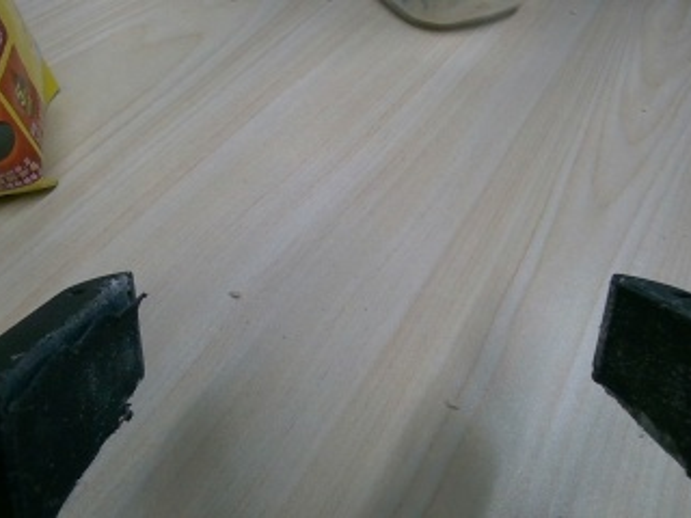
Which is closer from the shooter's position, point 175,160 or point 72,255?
point 72,255

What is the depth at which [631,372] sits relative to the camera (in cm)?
7.8

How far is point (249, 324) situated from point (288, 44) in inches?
4.99

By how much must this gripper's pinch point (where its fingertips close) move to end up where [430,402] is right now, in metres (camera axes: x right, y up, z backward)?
(0.017, -0.029, -0.006)

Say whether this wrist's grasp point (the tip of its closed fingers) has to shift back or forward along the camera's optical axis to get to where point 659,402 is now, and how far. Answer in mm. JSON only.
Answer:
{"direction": "back", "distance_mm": 40}

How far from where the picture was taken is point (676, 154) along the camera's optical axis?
183 millimetres

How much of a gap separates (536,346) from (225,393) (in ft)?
0.278

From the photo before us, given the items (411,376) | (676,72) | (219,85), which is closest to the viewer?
(411,376)

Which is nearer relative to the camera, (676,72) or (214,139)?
(214,139)

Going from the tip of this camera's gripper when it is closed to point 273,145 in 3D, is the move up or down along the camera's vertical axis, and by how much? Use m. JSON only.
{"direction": "up", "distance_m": 0.047}

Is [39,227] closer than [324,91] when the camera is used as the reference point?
Yes

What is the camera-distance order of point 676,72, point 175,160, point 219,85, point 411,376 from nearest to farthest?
point 411,376 → point 175,160 → point 219,85 → point 676,72

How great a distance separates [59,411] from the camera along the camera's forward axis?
61 mm

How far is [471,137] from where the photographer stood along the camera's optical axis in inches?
6.89

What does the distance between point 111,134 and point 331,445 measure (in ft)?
0.406

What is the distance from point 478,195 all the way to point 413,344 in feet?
0.199

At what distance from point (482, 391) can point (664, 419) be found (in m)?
0.053

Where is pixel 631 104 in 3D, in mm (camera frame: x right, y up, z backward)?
(118, 64, -197)

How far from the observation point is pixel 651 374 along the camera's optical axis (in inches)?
2.94

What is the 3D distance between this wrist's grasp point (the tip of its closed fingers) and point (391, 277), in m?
0.026

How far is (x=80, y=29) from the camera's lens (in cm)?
18.5

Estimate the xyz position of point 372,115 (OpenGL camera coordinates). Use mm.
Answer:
(10, 53, -175)

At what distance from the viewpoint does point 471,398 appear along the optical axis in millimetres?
122

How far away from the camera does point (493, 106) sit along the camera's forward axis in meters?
0.186

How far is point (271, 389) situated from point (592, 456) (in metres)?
0.081

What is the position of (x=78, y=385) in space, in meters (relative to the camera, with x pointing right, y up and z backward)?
(-0.038, -0.018, -0.065)

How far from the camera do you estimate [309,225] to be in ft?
0.476
